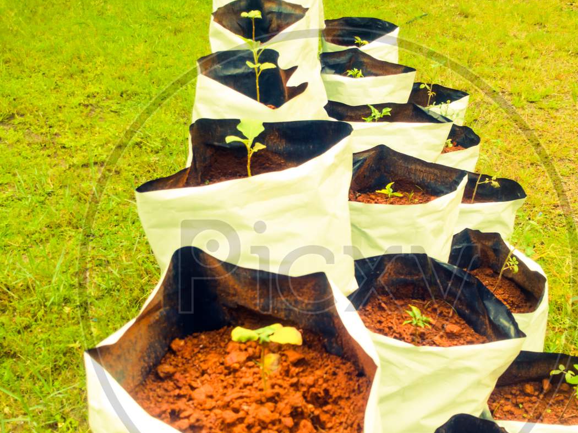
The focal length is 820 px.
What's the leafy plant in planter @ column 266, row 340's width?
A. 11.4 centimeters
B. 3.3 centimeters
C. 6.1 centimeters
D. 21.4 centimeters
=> C
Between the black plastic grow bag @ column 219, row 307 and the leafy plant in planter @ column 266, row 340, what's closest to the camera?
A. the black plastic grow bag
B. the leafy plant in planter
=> B
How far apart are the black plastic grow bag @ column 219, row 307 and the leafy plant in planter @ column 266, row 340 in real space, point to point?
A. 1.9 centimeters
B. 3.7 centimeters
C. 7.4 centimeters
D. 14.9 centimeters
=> D
